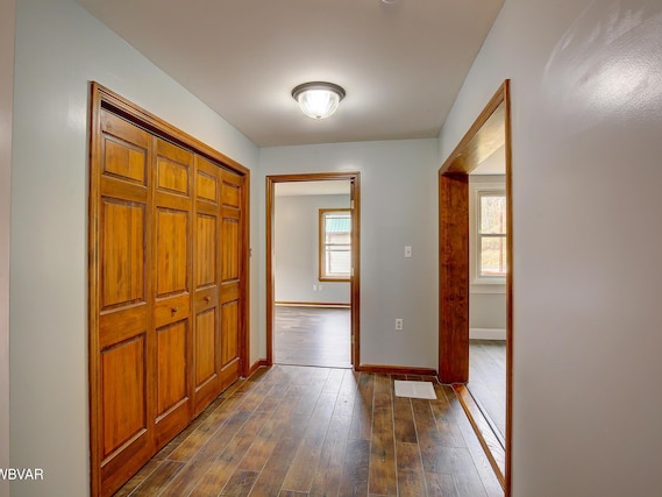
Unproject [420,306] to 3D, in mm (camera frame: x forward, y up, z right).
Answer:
(3656, -589, 903)

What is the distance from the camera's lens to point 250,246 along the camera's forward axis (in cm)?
364

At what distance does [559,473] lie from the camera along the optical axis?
1.19 meters

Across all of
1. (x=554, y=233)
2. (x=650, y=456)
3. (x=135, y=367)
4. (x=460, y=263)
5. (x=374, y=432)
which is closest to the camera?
(x=650, y=456)

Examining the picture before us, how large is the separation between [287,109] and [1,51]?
6.08 feet

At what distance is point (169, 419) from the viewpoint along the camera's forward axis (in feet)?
7.63

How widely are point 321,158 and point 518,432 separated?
3.01 metres

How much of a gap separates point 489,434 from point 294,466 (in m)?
1.29

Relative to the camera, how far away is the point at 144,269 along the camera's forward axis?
2089 millimetres

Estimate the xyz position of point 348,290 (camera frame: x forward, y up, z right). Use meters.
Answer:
(7.45, -0.87, 0.35)

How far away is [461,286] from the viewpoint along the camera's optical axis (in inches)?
132

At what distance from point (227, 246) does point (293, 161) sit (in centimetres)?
124

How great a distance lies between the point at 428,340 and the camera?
365 centimetres

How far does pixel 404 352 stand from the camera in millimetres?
3684

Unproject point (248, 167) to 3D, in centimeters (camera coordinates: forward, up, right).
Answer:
(362, 83, -84)

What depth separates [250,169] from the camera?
3678 millimetres

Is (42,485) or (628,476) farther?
(42,485)

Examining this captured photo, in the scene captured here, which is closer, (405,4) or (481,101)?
(405,4)

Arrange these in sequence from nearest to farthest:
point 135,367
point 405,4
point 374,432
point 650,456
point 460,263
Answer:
point 650,456, point 405,4, point 135,367, point 374,432, point 460,263

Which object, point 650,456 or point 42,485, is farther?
point 42,485

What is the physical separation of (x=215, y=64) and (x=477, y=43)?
1.51 metres

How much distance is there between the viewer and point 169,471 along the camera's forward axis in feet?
6.55

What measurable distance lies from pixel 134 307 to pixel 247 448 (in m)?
1.13
